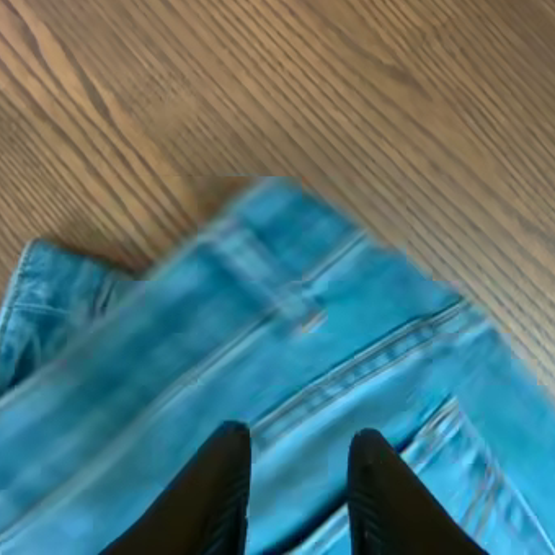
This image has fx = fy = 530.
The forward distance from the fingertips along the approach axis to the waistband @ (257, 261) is 14.8 cm.
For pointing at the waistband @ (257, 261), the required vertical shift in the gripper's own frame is down.
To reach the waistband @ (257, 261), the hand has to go left.
